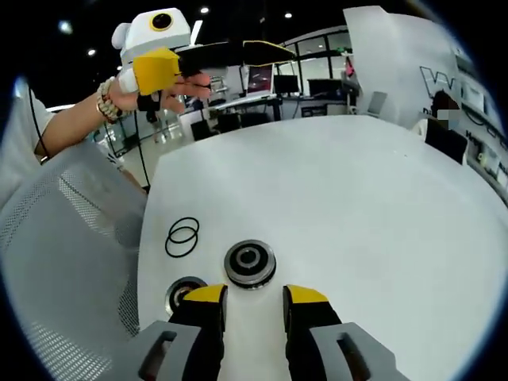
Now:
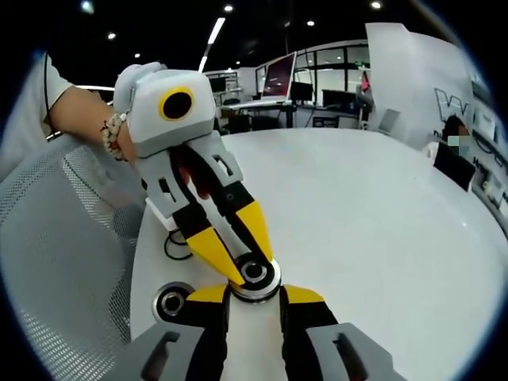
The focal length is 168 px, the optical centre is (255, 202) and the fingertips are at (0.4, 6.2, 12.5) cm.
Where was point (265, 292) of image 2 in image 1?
[260, 276]
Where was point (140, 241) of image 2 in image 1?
[142, 245]
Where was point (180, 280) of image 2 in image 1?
[188, 275]
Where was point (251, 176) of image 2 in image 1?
[243, 173]
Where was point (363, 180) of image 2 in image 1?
[353, 163]
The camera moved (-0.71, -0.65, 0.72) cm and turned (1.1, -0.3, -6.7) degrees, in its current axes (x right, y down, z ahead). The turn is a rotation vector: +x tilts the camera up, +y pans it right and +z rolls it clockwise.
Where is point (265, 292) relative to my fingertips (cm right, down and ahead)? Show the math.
In image 1: (260, 276)
Lens distortion: too large to triangulate
Estimated depth ≈ 10.9 cm
Right of the camera ≈ 0.7 cm
Down from the camera ≈ 6.4 cm
From the fingertips = (right, down, depth) - fingertips = (0.7, 6.4, 10.9) - (0.4, 6.2, 12.5) = (0.3, 0.2, -1.6) cm
Between the fingers? yes
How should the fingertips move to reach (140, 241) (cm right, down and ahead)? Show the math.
In image 1: (142, 245)
Lens distortion: too large to triangulate
Estimated depth ≈ 16.7 cm
Right of the camera ≈ -14.2 cm
Down from the camera ≈ 4.8 cm
From the fingertips = (right, down, depth) - fingertips = (-14.2, 4.8, 16.7) - (0.4, 6.2, 12.5) = (-14.6, -1.4, 4.2) cm
Between the fingers? no
